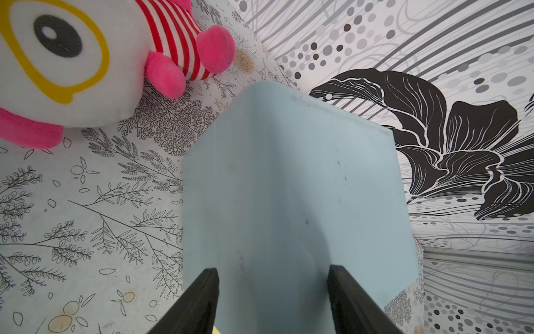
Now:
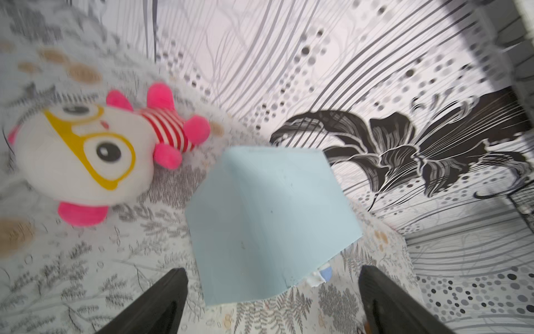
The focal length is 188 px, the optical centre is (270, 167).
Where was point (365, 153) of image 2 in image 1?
[425, 146]
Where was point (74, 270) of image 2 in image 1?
[10, 202]
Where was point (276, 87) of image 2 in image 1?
[340, 19]
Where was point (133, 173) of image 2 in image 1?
[103, 85]
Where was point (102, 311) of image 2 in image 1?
[45, 265]
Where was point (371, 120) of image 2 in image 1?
[457, 104]
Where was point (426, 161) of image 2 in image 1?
[503, 179]
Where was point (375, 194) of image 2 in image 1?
[412, 196]
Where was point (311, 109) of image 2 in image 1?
[378, 66]
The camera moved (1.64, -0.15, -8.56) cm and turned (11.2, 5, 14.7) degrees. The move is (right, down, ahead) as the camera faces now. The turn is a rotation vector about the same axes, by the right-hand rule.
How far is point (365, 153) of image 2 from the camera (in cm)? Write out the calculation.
In image 1: (425, 146)
Lens distortion: small
Without the rotation = (425, 146) rotated by (-11.2, -5, -14.7) degrees = (392, 149)
Parallax in x = 392 - 365 = 27 px
Pixels from centre = 392 - 270 = 122 px
Depth = (focal length · move right - pixels from centre · move ahead) / parallax = (188 · 1.64 - 122 · (-8.56)) / 27 = (308.32 - (-1044.32)) / 27 = 1352.64 / 27 = 50.1 cm
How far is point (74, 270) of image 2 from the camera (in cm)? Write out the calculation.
In image 1: (10, 202)
Lens distortion: small, but non-square pixels can throw off triangulation
Depth ≈ 19.9 cm
